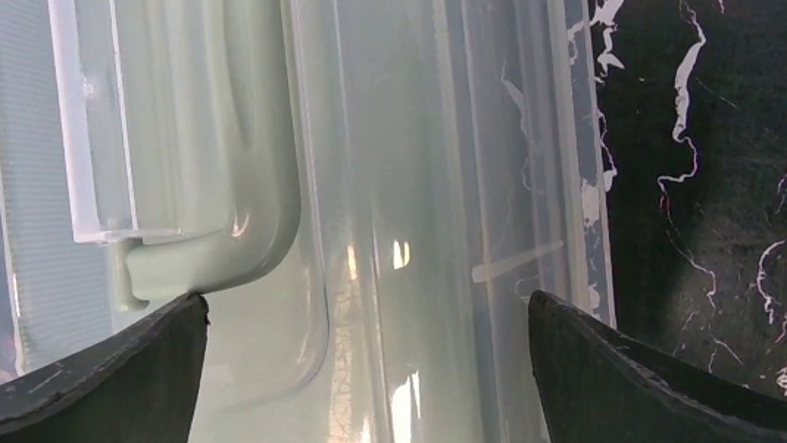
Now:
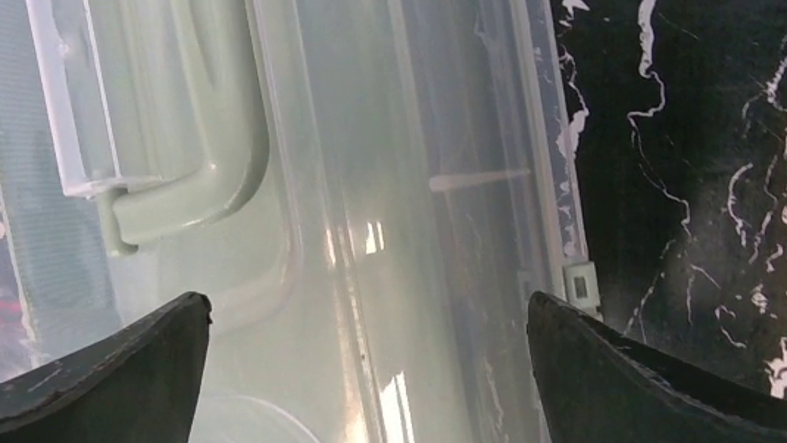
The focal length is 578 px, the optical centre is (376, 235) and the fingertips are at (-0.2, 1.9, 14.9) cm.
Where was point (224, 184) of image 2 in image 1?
[248, 248]
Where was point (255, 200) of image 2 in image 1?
[279, 269]
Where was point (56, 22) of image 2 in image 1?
[82, 60]
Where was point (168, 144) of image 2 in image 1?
[190, 200]
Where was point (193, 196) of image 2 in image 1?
[213, 256]
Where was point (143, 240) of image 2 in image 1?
[155, 297]
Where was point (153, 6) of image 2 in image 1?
[188, 51]
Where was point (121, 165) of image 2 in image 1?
[138, 216]
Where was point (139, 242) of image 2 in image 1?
[150, 298]
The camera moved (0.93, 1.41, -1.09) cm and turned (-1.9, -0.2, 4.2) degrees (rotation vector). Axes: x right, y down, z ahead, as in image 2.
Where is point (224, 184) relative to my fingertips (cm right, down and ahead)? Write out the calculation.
In image 1: (248, 248)
Lens distortion: small
With the camera's turn undone = (248, 248) rotated by (1.9, 0.2, -4.2) degrees = (251, 238)
Shift in y = 238 − 184 = 54 px
Pixels from centre = 238 − 235 = 3 px
Depth = (focal length × move down − pixels from centre × move ahead) ÷ shift = (578 × 1.41 − 3 × (-1.09)) ÷ 54 = (814.98 − (-3.27)) ÷ 54 = 818.25 ÷ 54 = 15.2 cm
Right of the camera = (x − centre x) × depth ÷ focal length = (224 − 376) × 15.2 ÷ 578 = -4.0 cm
Down from the camera = (y − centre y) × depth ÷ focal length = (184 − 235) × 15.2 ÷ 578 = -1.3 cm
From the fingertips = (right, down, depth) − fingertips = (-4.0, -1.3, 15.2) − (-0.2, 1.9, 14.9) = (-3.8, -3.2, 0.3) cm
Would the fingertips close on that exact spot? no
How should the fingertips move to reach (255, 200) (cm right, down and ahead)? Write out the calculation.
In image 1: (279, 269)
Lens distortion: small
With the camera's turn undone = (279, 269) rotated by (1.9, 0.2, -4.2) degrees = (283, 257)
Shift in y = 257 − 200 = 57 px
Pixels from centre = 257 − 235 = 22 px
Depth = (focal length × move down − pixels from centre × move ahead) ÷ shift = (578 × 1.41 − 22 × (-1.09)) ÷ 57 = (814.98 − (-23.98)) ÷ 57 = 838.96 ÷ 57 = 14.7 cm
Right of the camera = (x − centre x) × depth ÷ focal length = (255 − 376) × 14.7 ÷ 578 = -3.1 cm
Down from the camera = (y − centre y) × depth ÷ focal length = (200 − 235) × 14.7 ÷ 578 = -0.9 cm
From the fingertips = (right, down, depth) − fingertips = (-3.1, -0.9, 14.7) − (-0.2, 1.9, 14.9) = (-2.9, -2.8, -0.2) cm
Would the fingertips close on that exact spot? no
